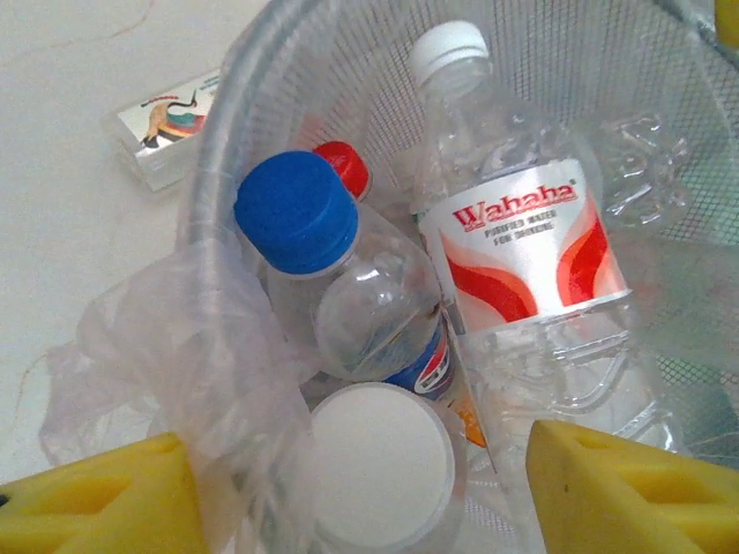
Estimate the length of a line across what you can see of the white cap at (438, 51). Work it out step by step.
Actual size ≈ 2.9 cm
Edges: (410, 63), (480, 34)
Size in the image = √((480 - 410)² + (63 - 34)²) = 76 px
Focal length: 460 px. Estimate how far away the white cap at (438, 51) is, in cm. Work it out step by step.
Depth = focal length · actual size / size in the image = 460 · 2.9 / 76 = 17.6 cm
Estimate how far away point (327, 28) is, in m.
0.14
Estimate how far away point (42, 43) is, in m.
0.38
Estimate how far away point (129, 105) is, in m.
0.33
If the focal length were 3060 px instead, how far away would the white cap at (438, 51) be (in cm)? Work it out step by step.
Depth = focal length · actual size / size in the image = 3060 · 2.9 / 76 = 116.8 cm
